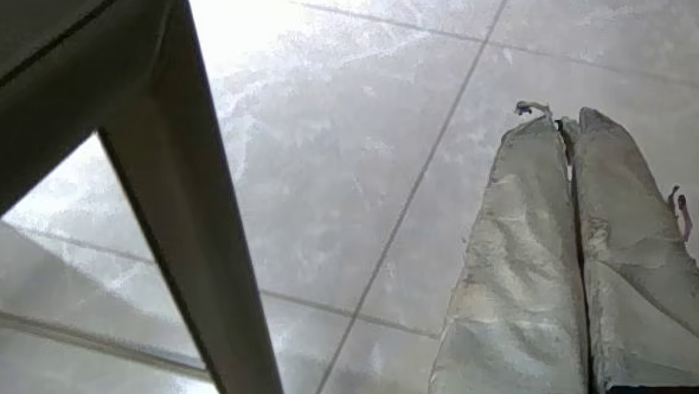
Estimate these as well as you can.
Find the depth of the point at column 171, row 37. A rough figure will do.
The depth is 34 cm.
Determine whether the point at column 20, row 118 or the point at column 696, row 88 is closer to the camera.
Closer: the point at column 20, row 118
What's the range from the camera to the point at column 371, row 88? A rough figure will do.
Depth: 118 cm.
Figure out whether the point at column 17, row 175 or the point at column 482, row 163 is nearer the camera.
The point at column 17, row 175 is nearer.
